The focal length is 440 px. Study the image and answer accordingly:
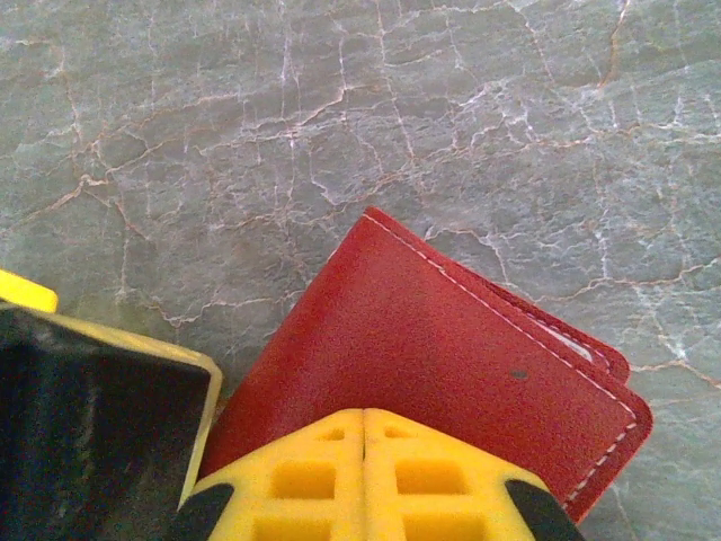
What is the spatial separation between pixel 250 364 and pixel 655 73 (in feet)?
0.45

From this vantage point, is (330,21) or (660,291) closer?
(660,291)

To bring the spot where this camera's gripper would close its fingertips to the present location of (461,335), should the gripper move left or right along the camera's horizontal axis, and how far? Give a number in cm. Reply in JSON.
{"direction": "right", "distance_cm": 2.0}

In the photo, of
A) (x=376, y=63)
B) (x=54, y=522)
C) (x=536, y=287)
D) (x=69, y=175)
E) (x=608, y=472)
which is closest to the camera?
(x=54, y=522)

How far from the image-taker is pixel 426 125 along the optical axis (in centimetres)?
13.2

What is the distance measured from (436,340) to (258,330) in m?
0.06

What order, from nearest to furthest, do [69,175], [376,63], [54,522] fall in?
[54,522], [376,63], [69,175]

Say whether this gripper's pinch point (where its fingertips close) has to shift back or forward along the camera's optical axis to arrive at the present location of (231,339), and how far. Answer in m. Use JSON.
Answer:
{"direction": "forward", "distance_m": 0.036}

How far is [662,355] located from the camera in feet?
0.32

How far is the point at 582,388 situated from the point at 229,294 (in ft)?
0.32

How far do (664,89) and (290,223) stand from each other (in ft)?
0.36

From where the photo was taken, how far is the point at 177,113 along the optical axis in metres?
0.16

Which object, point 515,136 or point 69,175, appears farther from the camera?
point 69,175

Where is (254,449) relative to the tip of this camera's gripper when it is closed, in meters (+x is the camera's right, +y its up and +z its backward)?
(-0.028, -0.010, -0.015)

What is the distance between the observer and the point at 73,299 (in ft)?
0.50

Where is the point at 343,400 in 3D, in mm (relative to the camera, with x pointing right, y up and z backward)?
(-5, -31, -103)

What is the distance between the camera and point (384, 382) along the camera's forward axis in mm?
100

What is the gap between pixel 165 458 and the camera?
0.08 m

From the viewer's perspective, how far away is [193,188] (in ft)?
0.49

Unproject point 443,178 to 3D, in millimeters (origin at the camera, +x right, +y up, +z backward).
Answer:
(22, 25, -126)

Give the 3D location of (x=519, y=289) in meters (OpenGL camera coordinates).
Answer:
(0.039, -0.006, -0.111)

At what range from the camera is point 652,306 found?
0.332 ft

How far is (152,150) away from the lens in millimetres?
162

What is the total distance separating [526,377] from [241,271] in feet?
0.29

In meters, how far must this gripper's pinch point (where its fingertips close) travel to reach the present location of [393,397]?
0.01

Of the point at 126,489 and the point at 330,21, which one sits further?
the point at 330,21
